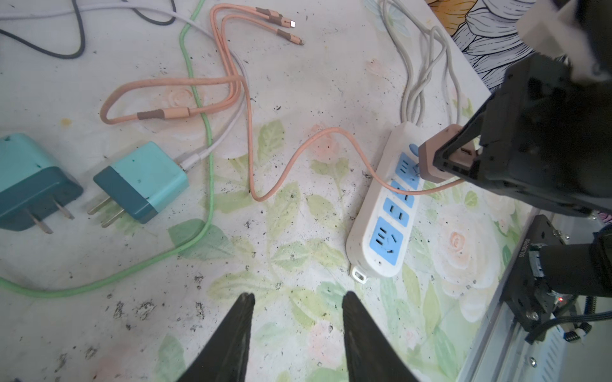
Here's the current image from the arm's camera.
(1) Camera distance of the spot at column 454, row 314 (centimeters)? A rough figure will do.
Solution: approximately 25 cm
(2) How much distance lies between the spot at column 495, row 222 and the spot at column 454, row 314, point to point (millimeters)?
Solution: approximately 171 mm
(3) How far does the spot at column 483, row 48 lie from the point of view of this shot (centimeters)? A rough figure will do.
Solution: approximately 50 cm
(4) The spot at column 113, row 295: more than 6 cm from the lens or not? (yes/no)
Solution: yes
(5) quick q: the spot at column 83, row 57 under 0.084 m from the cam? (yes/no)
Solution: no
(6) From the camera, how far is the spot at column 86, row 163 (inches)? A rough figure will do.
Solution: approximately 7 in
